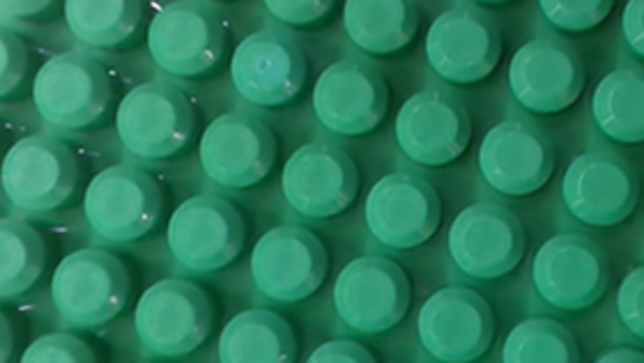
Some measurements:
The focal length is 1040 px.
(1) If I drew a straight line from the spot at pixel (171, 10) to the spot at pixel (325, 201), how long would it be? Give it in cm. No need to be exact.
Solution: About 9 cm
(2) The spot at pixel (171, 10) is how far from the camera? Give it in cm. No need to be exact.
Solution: About 38 cm
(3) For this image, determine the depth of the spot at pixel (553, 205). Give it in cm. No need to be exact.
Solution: About 37 cm
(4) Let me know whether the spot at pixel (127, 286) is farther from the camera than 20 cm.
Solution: Yes
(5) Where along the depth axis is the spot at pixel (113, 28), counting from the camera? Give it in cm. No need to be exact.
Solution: About 39 cm
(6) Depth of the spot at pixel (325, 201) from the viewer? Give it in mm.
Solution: About 371 mm
